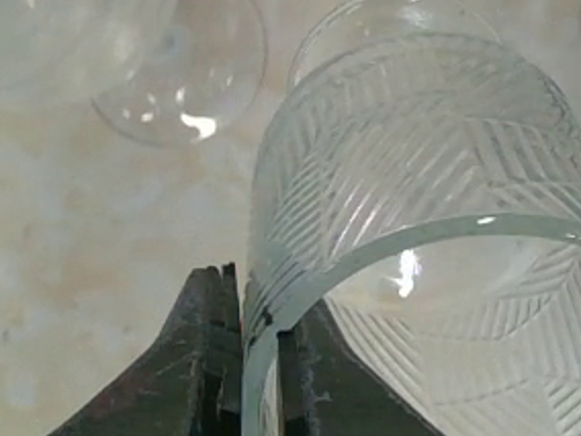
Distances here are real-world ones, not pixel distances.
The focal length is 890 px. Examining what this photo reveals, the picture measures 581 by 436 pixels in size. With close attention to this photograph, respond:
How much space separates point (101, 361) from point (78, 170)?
0.228 ft

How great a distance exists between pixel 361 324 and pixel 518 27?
167 millimetres

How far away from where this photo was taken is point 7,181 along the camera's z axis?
327 millimetres

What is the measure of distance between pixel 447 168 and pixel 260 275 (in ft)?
0.100

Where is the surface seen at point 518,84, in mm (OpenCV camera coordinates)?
(38, -22, 146)

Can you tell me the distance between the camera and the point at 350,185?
0.419 feet

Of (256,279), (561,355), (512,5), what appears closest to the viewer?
(256,279)

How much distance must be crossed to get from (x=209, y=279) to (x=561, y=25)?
0.682ft

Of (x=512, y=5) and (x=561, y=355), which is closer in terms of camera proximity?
(x=561, y=355)

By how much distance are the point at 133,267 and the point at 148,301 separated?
0.044 feet

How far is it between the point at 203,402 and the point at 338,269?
0.101 feet

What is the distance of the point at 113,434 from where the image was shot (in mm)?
82

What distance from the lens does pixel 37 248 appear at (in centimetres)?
32.6

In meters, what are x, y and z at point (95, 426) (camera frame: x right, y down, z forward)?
(-0.018, 0.019, 0.084)

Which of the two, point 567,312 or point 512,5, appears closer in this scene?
point 567,312

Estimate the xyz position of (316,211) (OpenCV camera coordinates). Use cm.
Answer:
(0.4, -0.1, 12.8)

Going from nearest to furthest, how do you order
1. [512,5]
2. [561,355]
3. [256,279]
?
[256,279], [561,355], [512,5]

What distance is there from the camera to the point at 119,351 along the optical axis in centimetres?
32.2

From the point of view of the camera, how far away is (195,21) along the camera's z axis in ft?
1.040

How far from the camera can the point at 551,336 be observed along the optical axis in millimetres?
161

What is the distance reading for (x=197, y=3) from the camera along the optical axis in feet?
1.039

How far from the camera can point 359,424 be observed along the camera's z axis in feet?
0.279
